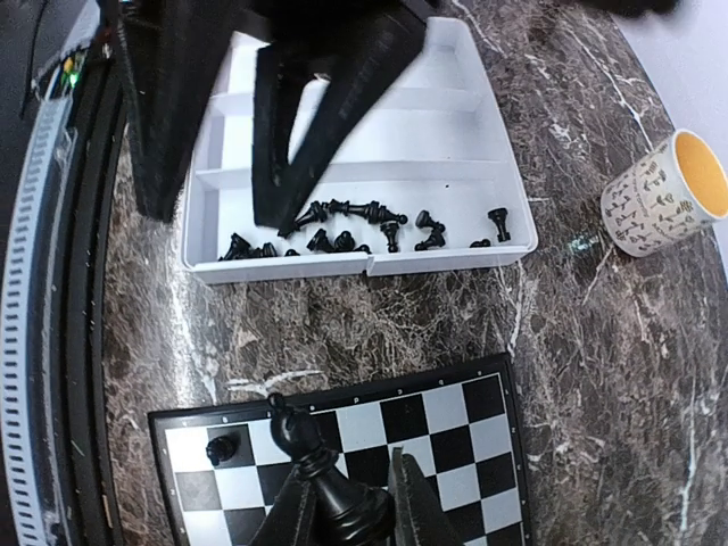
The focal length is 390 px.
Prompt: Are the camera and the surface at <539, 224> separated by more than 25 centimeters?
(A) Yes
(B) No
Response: (A)

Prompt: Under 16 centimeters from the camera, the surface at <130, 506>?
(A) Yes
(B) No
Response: (B)

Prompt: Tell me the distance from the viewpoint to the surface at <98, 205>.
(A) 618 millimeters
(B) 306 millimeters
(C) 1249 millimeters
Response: (B)

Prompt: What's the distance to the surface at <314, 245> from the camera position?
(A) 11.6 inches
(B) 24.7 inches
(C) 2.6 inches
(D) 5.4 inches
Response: (A)

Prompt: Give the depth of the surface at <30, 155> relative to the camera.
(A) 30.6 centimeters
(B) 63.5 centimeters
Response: (A)

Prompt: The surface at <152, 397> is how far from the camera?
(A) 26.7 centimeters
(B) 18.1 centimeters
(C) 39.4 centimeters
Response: (A)

